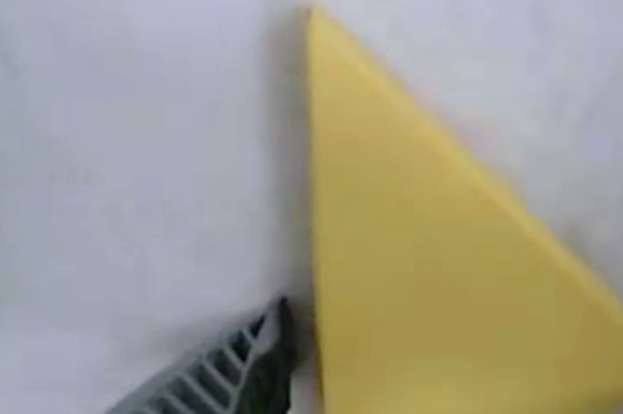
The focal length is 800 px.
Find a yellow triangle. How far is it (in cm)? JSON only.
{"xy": [476, 346], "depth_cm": 11.9}
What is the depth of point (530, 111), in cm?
10.4
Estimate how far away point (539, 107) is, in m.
0.104
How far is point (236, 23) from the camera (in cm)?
9.8
